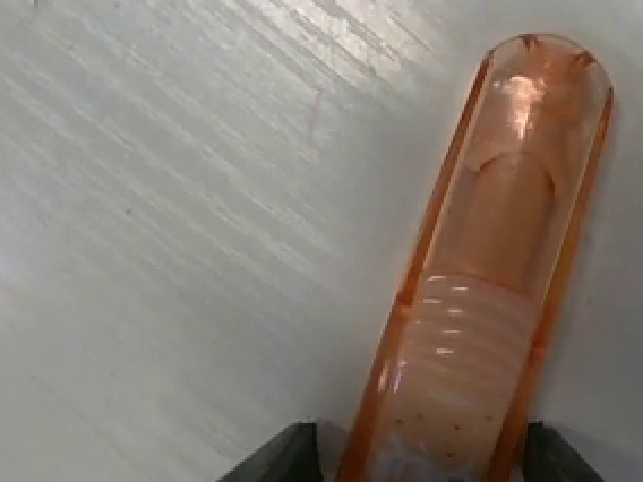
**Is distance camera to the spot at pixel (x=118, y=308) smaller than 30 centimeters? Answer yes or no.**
Yes.

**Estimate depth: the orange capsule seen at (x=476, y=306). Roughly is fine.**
Maybe 13 centimeters.

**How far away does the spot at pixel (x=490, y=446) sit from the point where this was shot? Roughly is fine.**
Depth: 14 centimeters.

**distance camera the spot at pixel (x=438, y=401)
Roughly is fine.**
It's roughly 14 centimeters from the lens.

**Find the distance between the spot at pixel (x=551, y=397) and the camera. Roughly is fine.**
About 14 centimeters.

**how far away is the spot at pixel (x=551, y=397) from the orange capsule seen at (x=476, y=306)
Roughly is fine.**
My estimate is 2 centimeters.

